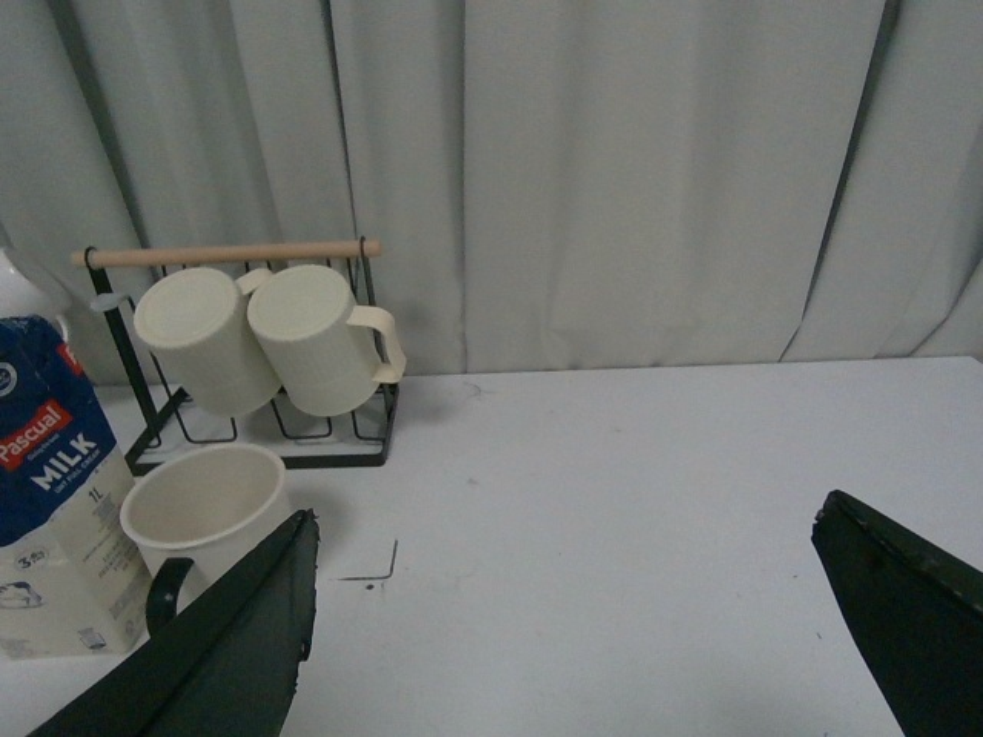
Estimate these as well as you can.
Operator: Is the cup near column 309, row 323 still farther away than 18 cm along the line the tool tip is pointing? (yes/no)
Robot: Yes
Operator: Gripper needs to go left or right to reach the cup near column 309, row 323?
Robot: Left
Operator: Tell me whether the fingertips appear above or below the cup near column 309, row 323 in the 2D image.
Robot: Below
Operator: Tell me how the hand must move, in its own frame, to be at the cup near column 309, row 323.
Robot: Left 13.5 cm, then down 11.0 cm, then forward 30.7 cm
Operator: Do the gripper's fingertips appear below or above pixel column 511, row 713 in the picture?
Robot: Above
